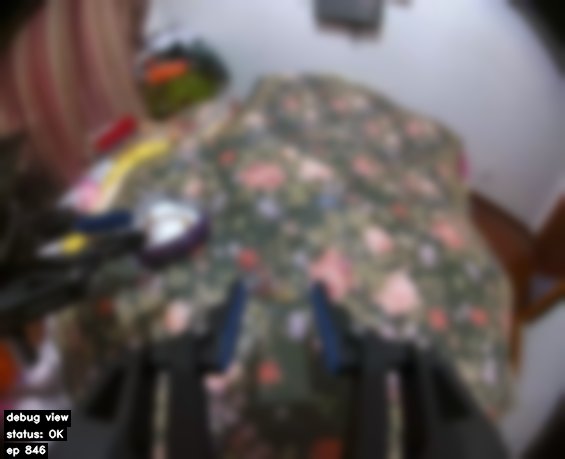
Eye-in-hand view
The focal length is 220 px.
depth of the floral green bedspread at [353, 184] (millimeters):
296
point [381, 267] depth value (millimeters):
200
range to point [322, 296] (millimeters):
102
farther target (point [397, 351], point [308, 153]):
point [308, 153]
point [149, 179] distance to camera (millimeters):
324
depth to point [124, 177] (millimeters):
349
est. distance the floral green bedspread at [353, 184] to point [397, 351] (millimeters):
267
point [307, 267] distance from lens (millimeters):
223
